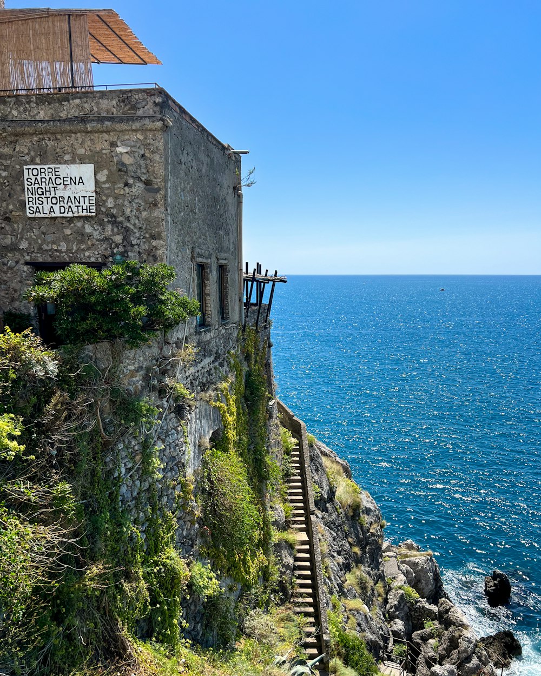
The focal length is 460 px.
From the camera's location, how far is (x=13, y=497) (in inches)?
270

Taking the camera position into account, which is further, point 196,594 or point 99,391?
point 196,594

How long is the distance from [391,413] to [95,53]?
4354cm

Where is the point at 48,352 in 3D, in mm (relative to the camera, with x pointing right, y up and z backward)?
(-3785, -244, -7910)

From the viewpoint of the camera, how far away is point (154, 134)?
962 cm

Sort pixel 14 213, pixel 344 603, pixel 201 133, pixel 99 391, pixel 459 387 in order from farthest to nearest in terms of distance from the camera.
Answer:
pixel 459 387, pixel 344 603, pixel 201 133, pixel 14 213, pixel 99 391

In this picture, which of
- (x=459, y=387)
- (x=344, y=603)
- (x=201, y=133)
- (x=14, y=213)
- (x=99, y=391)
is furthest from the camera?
(x=459, y=387)

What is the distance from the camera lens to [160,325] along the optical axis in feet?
30.7

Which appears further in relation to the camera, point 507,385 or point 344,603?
point 507,385

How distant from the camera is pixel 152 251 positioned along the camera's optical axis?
9914mm

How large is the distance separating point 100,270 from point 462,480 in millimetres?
34044

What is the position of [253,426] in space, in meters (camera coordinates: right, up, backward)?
(-0.63, -3.29, -17.28)

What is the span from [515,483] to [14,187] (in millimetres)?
37367

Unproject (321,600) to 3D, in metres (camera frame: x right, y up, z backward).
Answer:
(1.76, -9.12, -16.16)

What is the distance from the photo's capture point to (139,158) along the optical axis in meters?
9.69

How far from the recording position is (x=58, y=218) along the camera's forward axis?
10.0 m

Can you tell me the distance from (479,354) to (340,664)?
70599mm

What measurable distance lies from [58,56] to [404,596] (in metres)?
26.5

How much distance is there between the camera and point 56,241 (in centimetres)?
1009

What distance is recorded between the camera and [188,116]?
10938 mm

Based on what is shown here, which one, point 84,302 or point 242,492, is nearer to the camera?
point 84,302

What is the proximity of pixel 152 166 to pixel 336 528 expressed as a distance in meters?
17.9

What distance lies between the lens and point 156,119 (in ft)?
31.2
